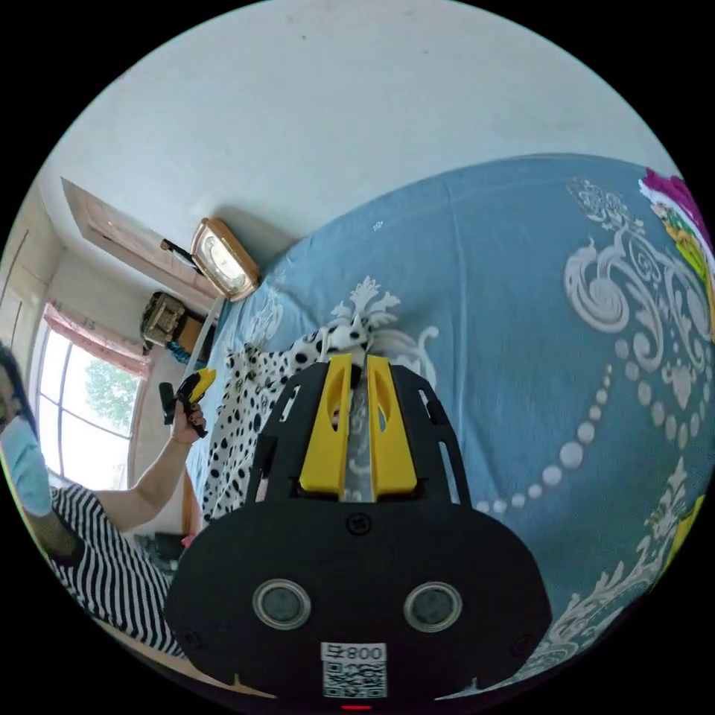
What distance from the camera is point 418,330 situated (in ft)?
0.700

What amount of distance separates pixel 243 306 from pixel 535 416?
2.908ft

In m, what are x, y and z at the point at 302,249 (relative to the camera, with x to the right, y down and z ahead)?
(-0.153, -0.318, 0.532)

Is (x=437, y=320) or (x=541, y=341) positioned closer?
(x=541, y=341)

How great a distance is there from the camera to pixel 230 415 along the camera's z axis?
1.459ft

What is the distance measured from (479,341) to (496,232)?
0.470 feet

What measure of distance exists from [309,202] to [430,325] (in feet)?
1.637

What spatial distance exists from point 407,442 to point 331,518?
3.8cm

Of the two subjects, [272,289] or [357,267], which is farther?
[272,289]

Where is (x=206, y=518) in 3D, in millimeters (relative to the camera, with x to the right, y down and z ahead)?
(-400, 416, 373)

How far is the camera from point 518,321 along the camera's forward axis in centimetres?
14.8

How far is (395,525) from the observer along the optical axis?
4.4cm

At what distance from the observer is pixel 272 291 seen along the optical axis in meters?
0.564

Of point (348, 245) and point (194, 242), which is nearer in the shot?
point (348, 245)

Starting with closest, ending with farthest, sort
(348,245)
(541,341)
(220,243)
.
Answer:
1. (541,341)
2. (348,245)
3. (220,243)

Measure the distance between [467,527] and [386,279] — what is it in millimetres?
278

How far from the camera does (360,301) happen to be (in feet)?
0.952

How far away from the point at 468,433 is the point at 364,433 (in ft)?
0.353

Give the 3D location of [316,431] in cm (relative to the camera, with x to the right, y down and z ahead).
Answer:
(-1.5, 2.6, 7.5)

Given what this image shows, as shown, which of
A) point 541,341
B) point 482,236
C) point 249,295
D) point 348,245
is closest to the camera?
point 541,341

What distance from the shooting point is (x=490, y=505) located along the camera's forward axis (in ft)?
0.376

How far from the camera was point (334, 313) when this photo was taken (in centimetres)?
32.1

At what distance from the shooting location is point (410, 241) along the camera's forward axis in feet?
0.872
